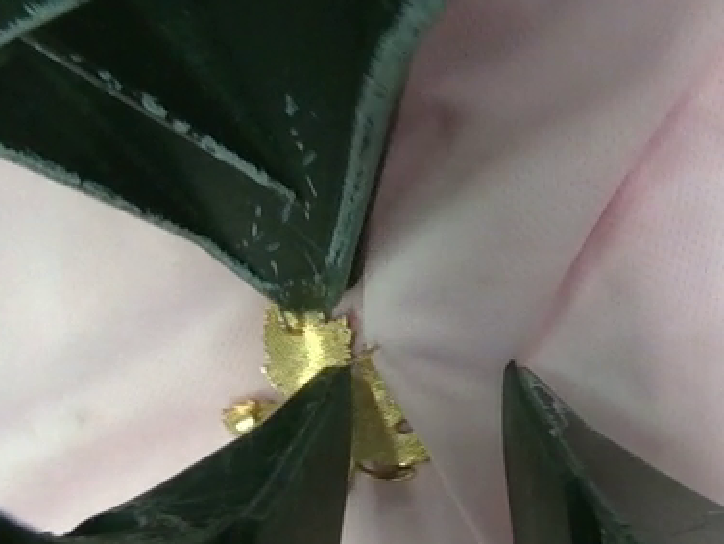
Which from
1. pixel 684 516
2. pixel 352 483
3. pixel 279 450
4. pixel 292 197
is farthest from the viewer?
pixel 352 483

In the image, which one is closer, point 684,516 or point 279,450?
point 684,516

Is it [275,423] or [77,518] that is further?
[77,518]

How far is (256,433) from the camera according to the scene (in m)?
0.11

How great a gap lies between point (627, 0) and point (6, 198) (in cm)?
13.8

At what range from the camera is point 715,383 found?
136 mm

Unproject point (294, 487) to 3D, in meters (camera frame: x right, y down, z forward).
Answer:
(-0.008, 0.025, 0.090)

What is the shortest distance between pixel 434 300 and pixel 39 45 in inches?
3.10

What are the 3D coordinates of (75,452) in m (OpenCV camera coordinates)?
(-0.064, 0.041, 0.176)

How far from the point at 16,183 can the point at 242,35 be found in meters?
0.10

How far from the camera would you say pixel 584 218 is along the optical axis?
0.440 ft

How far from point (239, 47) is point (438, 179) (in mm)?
55

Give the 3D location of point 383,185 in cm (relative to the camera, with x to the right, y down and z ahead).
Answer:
(0.4, -1.7, 14.6)

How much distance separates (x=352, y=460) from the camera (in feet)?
0.52

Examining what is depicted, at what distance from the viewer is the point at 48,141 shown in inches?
4.21

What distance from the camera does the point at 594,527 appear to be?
0.07m

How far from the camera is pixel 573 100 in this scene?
13.3cm

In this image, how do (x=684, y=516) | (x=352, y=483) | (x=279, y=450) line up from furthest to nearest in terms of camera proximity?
1. (x=352, y=483)
2. (x=279, y=450)
3. (x=684, y=516)

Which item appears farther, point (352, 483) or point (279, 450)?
point (352, 483)

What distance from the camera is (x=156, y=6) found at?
94 millimetres

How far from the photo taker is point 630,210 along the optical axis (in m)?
0.14

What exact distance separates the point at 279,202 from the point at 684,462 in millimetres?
90

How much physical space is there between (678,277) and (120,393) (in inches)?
4.76
